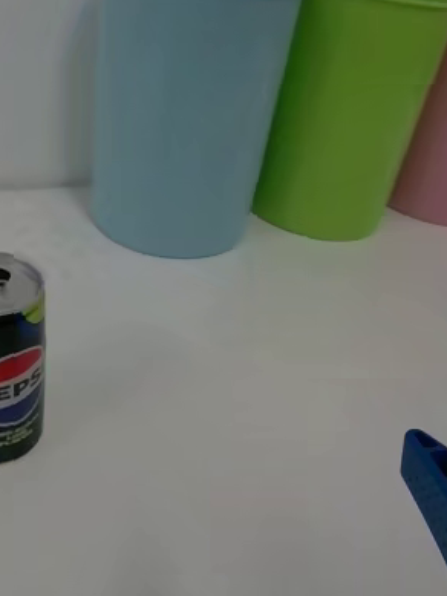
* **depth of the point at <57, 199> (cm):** 58
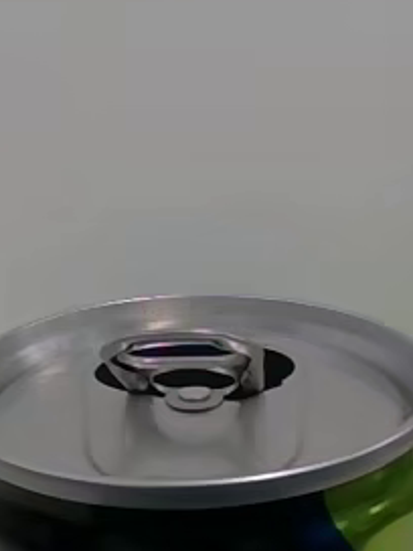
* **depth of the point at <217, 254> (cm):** 43
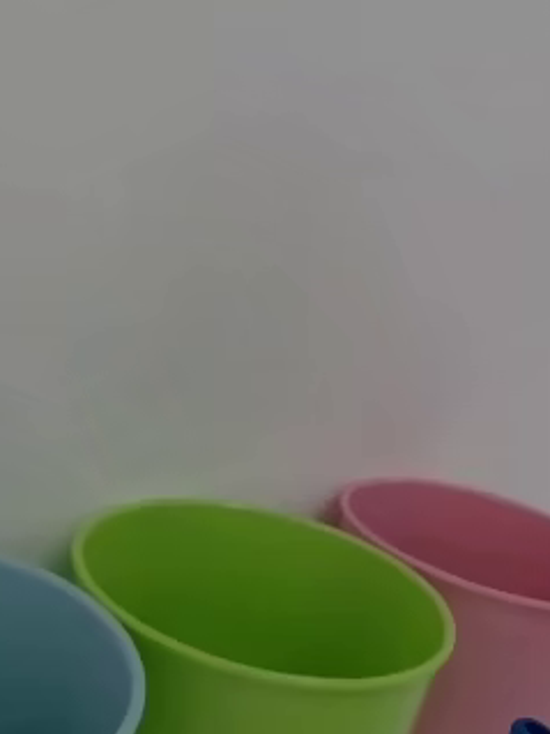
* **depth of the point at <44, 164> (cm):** 36
